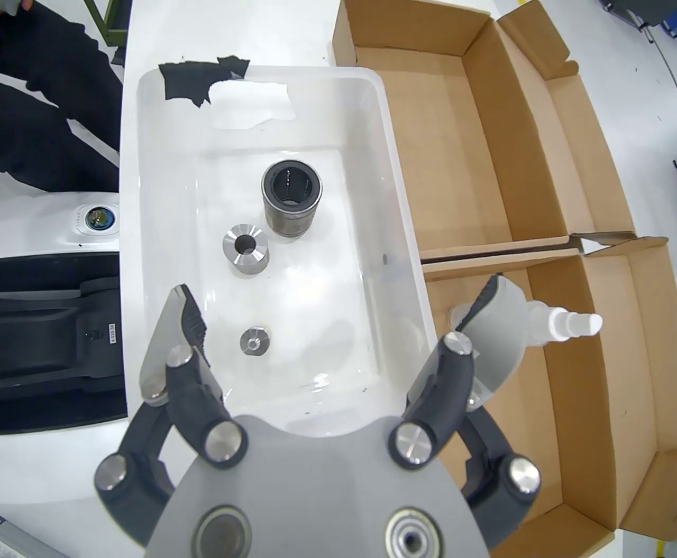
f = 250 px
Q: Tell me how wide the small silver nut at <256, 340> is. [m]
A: roughly 0.027m
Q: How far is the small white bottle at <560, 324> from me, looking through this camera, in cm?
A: roughly 17.7cm
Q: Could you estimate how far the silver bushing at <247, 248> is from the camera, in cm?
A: roughly 22.9cm
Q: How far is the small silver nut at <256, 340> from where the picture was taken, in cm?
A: roughly 22.8cm
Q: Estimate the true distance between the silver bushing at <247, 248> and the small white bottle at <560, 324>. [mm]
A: roughly 260mm
